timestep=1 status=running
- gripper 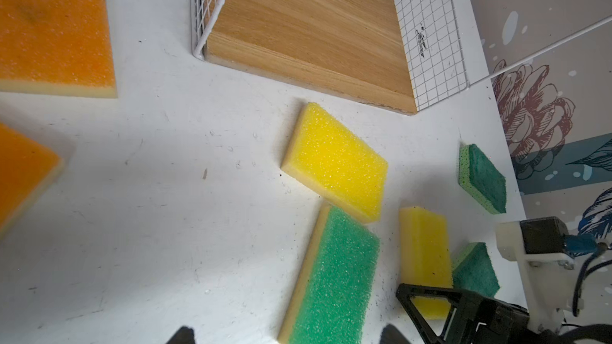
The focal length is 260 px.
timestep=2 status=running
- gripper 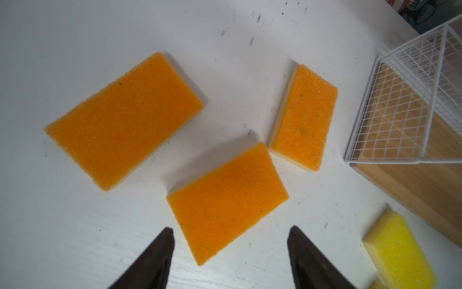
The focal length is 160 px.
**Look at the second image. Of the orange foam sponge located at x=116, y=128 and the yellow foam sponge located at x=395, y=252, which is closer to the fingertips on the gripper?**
orange foam sponge

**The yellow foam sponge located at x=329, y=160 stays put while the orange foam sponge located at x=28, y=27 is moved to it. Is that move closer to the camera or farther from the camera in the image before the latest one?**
farther

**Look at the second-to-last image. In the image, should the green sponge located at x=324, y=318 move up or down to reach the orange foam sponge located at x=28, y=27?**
up

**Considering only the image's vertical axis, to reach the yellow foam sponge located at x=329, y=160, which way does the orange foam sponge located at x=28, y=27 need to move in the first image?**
down

